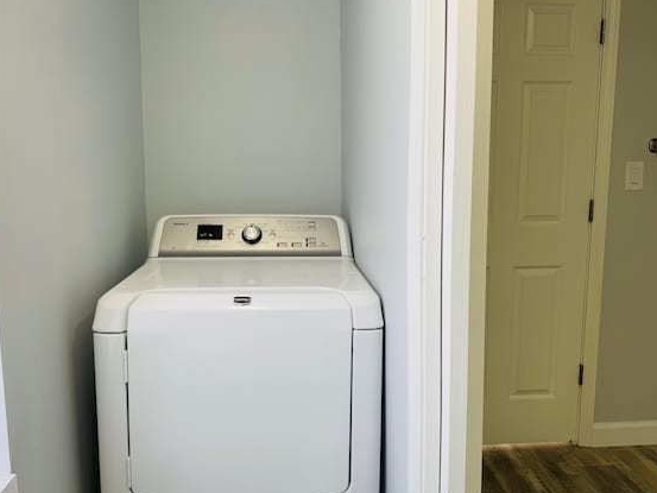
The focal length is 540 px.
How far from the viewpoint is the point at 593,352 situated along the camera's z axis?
2.38 metres

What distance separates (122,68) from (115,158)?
32cm

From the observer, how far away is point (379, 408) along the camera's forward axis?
1.28 m

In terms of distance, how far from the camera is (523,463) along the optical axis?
233 cm

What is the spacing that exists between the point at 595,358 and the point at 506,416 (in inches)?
18.1

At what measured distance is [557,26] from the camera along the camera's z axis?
2187mm

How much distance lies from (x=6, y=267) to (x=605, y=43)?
2273 mm

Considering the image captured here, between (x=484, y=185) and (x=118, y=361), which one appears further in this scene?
(x=118, y=361)

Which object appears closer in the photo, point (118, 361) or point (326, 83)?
point (118, 361)

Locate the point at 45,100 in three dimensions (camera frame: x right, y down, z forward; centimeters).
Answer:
(-62, -32, 116)

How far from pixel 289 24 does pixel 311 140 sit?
1.46 feet

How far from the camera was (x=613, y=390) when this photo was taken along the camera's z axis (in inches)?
96.6

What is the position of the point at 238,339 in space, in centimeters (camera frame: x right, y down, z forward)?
(-20, 21, 121)

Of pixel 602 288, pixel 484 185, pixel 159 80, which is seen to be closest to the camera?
pixel 484 185

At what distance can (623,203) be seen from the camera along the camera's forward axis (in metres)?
2.32

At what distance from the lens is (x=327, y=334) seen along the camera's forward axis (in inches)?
48.6

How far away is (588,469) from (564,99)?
1.53 metres

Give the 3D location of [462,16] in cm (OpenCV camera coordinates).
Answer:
(22, -38, 88)

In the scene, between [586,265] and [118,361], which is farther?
[586,265]

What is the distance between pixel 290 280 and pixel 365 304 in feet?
0.78

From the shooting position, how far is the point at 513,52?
2178 mm

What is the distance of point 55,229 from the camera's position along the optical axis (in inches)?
47.3

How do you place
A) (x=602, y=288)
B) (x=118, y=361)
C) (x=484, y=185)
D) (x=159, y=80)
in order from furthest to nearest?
(x=602, y=288), (x=159, y=80), (x=118, y=361), (x=484, y=185)
